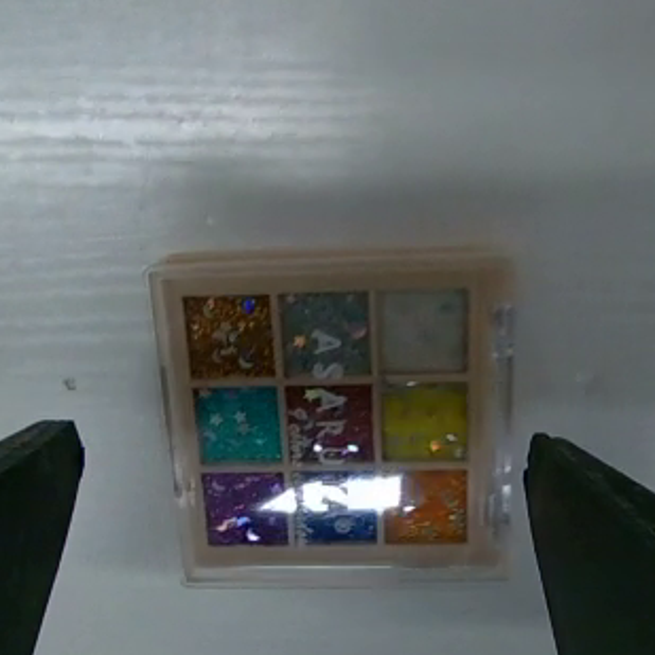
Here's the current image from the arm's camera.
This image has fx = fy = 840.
Q1. Width across the multicolour eyeshadow palette, please. A rough figure will do. Say it as you would aloud.
A1. Seven centimetres.

Q2. Distance of the multicolour eyeshadow palette from the lens? A rough figure will do. Say it as you would aloud.
A2. Seventeen centimetres.

